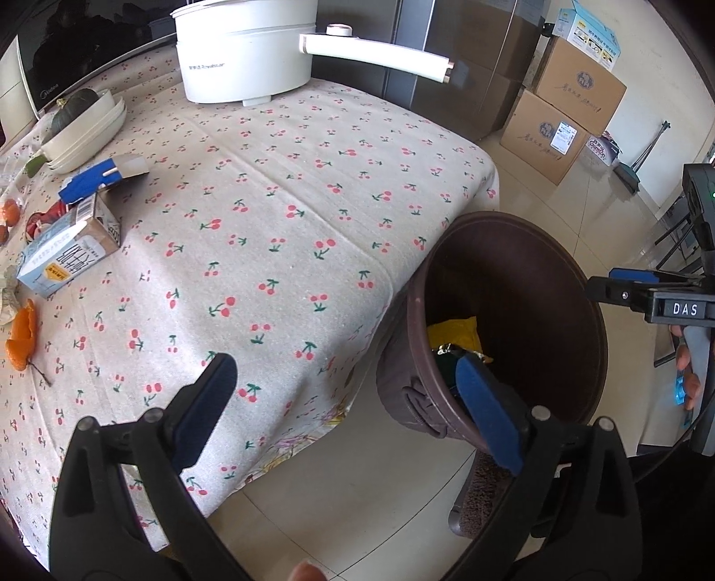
- What's the additional depth of the point at [295, 250] compared with the point at [171, 382]?
- By about 47 millimeters.
- Please compute the straight-line distance between the point at [191, 171] and the point at [494, 319].
- About 463 millimeters apart.
- How far from the camera would you say the point at [309, 191] is?
- Looks like 217 millimeters.
